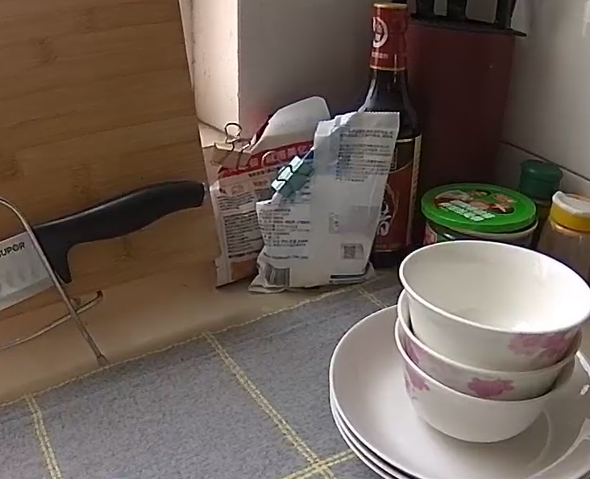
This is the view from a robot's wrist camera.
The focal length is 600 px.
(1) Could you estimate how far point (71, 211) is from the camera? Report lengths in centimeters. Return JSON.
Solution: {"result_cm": 42.3}
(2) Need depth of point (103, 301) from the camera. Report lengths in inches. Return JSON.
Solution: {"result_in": 20.3}
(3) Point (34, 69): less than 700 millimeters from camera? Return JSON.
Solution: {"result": true}
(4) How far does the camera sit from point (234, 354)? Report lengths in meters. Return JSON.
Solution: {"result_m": 0.449}
